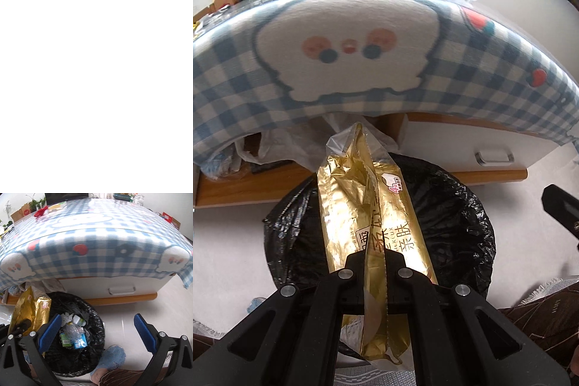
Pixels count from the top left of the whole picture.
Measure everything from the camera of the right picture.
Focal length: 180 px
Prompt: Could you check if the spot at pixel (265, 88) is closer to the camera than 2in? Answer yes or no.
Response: no

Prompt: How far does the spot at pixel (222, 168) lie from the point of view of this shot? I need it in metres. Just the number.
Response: 0.253

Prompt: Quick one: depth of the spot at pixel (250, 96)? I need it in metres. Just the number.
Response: 0.086

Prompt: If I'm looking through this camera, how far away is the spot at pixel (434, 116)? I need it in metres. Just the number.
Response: 0.196

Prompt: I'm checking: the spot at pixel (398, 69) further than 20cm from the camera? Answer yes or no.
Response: no

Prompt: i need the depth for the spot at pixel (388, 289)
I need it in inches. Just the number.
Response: 2.9

